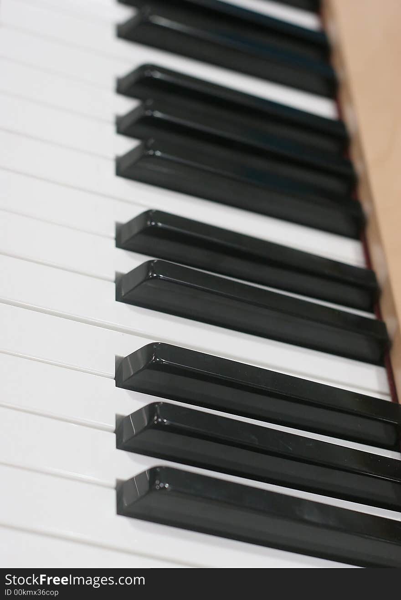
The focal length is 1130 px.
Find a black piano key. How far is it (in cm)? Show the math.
Pixel: (252, 310)
Edges: (118, 279), (387, 343)
Size in pixels = √((387 − 118)² + (343 − 279)²) = 277 px
True size ≈ 9.0 cm
Depth = focal length × true size / size in pixels = 1130 × 9.0 / 277 = 36.7 cm
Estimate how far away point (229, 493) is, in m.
0.322
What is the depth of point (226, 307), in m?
0.365
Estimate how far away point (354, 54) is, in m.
0.448
